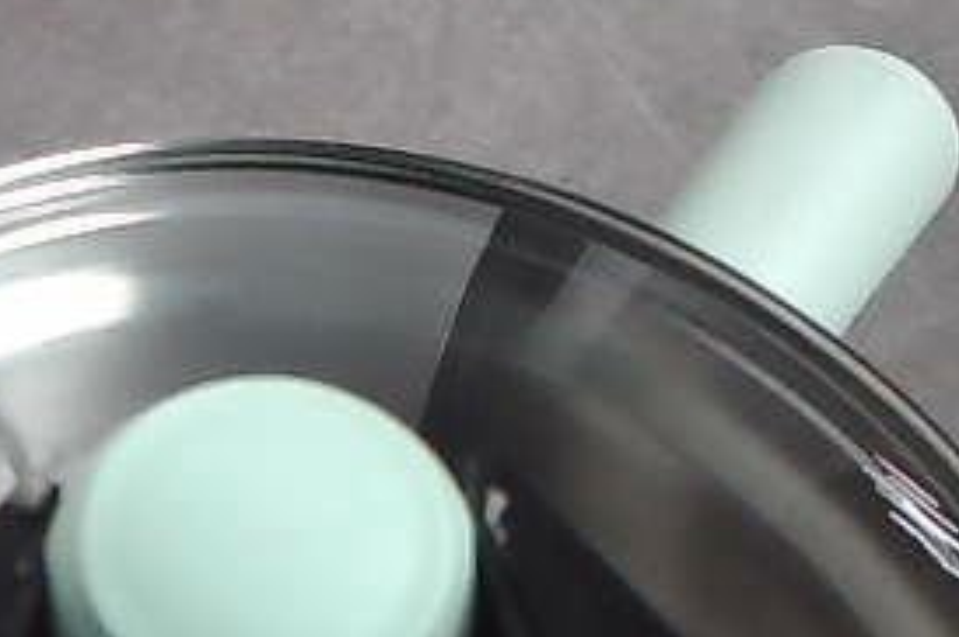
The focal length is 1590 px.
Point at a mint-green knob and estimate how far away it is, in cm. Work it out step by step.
Location: (264, 540)
Endpoints: (54, 600), (467, 600)
Size in pixels = 467 - 54 = 413 px
Real size ~ 2.8 cm
Distance = focal length * real size / size in pixels = 1590 * 2.8 / 413 = 10.8 cm
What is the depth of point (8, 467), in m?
0.17
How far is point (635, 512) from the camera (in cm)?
18.2
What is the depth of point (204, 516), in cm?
10.8
